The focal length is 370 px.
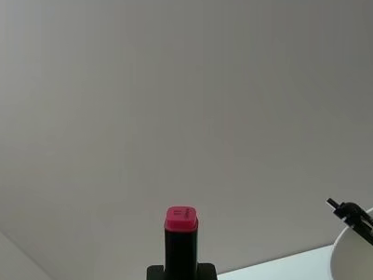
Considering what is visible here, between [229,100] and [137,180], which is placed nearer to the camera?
[229,100]

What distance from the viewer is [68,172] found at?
0.608 metres

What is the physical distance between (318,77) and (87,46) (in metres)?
0.268

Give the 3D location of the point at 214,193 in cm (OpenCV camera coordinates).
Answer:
(3.8, 7.3, 50.1)

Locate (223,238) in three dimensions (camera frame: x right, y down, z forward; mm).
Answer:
(56, 149, 544)

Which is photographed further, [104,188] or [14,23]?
[104,188]

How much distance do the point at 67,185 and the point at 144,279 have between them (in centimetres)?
24.8

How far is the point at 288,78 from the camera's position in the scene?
1.228ft

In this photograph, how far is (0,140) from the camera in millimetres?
636

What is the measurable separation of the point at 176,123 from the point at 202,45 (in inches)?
4.27

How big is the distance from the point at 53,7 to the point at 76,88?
0.105 meters

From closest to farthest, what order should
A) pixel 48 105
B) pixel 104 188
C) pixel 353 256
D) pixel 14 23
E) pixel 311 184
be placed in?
pixel 353 256 < pixel 311 184 < pixel 14 23 < pixel 48 105 < pixel 104 188

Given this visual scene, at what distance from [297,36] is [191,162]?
0.209 meters

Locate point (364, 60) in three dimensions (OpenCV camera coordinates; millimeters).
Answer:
(158, -71, 338)

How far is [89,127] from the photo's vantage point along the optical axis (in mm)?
527

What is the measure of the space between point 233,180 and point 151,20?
217 millimetres

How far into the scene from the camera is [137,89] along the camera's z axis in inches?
17.95

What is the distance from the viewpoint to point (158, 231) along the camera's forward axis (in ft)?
1.965

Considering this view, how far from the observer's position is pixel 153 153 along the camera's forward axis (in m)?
0.506

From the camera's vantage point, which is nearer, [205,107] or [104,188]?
[205,107]

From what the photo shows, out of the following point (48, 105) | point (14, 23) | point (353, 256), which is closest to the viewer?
point (353, 256)

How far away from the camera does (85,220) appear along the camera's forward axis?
675mm

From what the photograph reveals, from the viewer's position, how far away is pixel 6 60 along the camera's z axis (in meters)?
0.520
